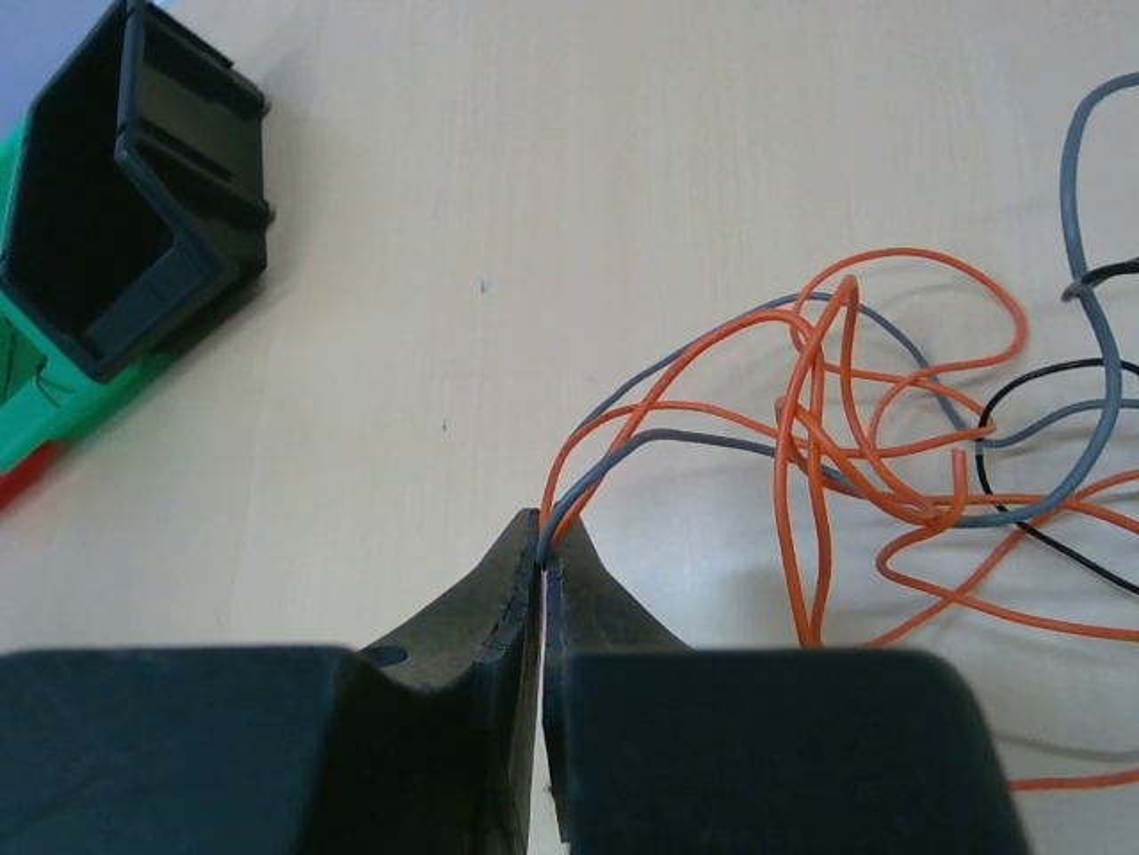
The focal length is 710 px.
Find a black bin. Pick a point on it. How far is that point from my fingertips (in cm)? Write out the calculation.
Where the fingertips would meet: pixel (548, 523), depth ≈ 14.9 cm
Black bin: pixel (125, 138), depth ≈ 32.0 cm
Forward = object depth - fingertip depth = 32.0 - 14.9 = 17.1 cm
Right of the fingertips ≈ -20.1 cm
Down from the fingertips ≈ -15.4 cm
Total distance = √(forward² + right² + down²) = √(17.1² + (-20.1)² + (-15.4)²) = 30.6 cm
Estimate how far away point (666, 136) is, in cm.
23.6
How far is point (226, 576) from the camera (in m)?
0.310
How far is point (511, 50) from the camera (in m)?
0.295
